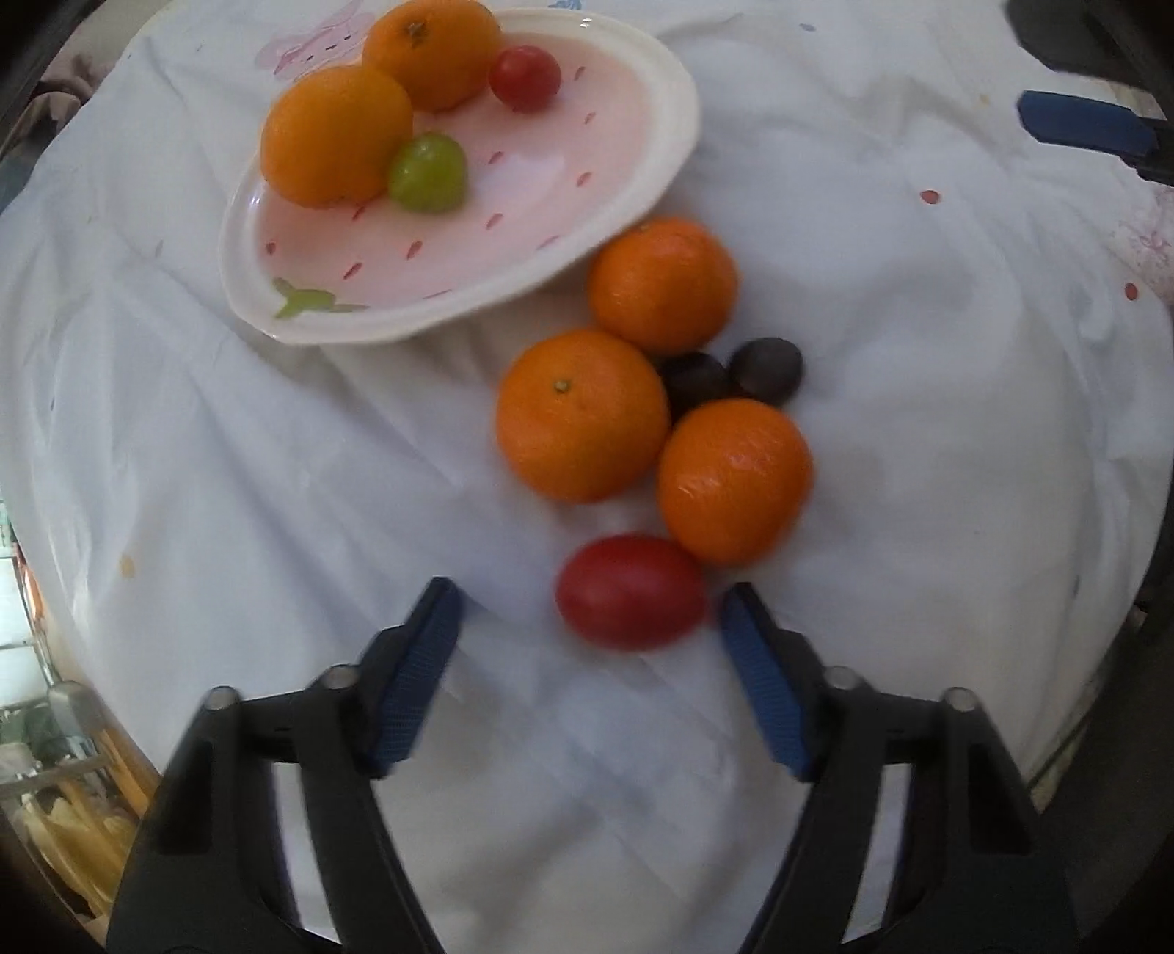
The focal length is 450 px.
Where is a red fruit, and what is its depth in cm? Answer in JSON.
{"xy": [633, 591], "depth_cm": 10.6}
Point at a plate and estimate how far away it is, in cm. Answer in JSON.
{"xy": [564, 177], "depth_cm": 14.1}
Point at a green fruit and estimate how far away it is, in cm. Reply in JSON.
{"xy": [430, 170], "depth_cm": 12.2}
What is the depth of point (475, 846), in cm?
10.1
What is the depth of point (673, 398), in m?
0.120
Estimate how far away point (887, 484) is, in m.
0.117
